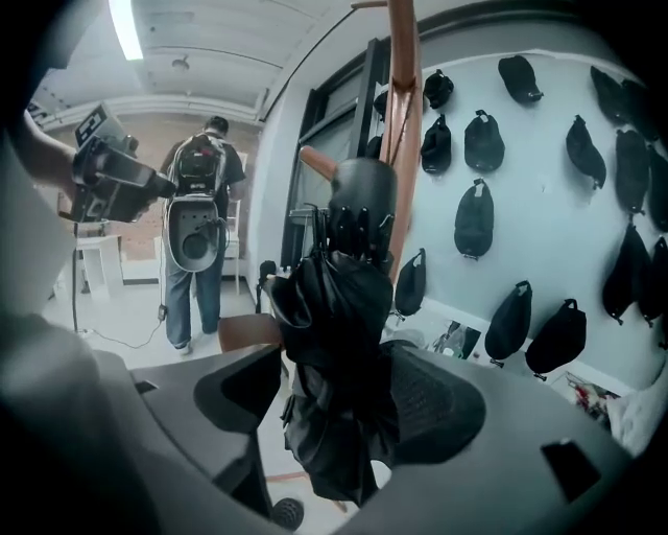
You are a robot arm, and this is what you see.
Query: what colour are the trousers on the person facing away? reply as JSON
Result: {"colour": "blue"}
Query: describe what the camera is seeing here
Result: A wide-angle gripper view of a white room with a dark folded fabric item in the middle, black bags hanging on the right wall, and a person with gear on their back standing at the left.
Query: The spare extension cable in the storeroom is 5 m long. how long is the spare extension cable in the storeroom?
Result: The spare extension cable is 5 m long.
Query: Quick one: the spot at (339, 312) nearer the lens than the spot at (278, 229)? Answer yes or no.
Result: Yes.
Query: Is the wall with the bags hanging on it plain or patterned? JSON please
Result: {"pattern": "plain"}
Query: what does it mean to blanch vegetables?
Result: Boil briefly, then cool in ice water
